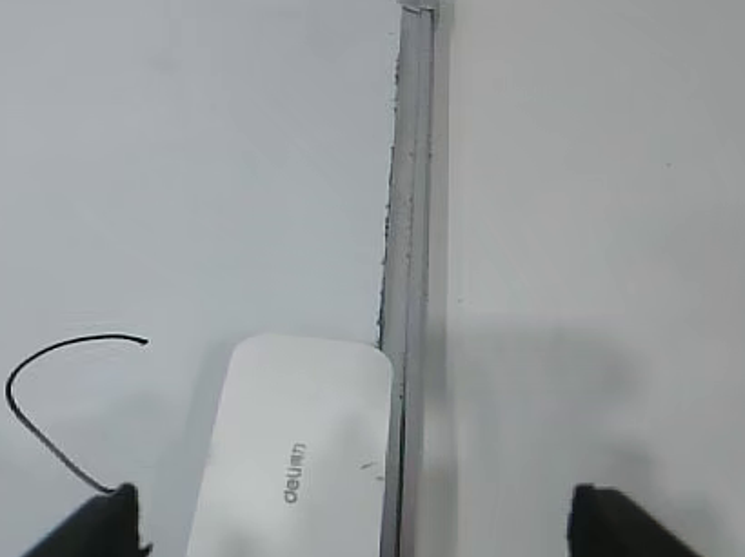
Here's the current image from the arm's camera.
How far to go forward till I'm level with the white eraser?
about 0.144m

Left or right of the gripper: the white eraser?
left

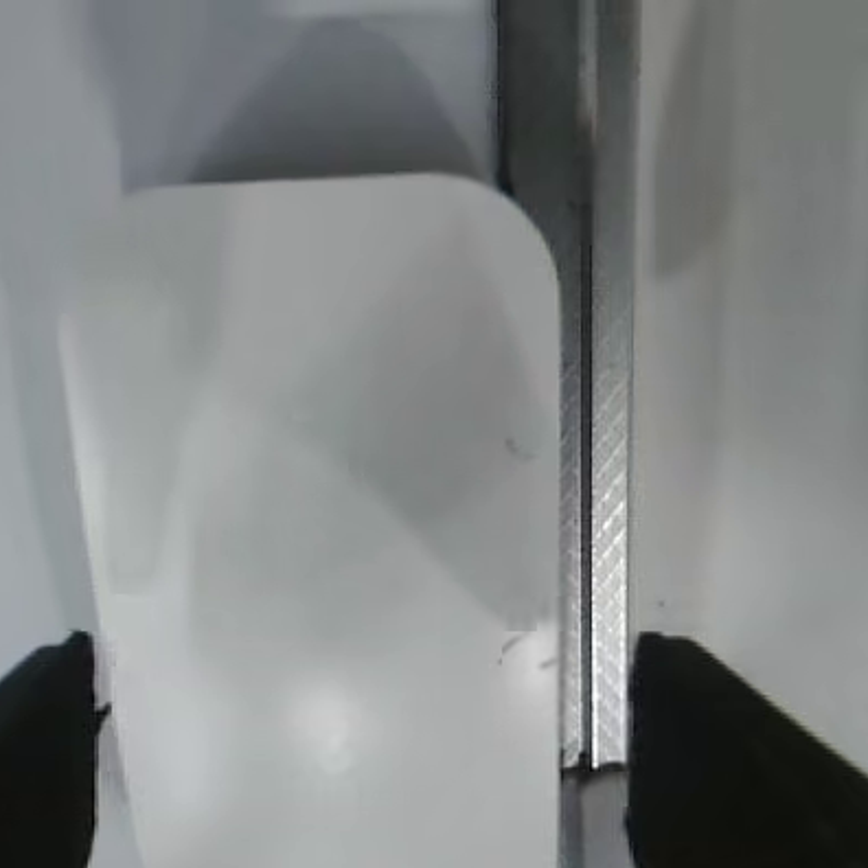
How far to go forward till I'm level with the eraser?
about 0.019m

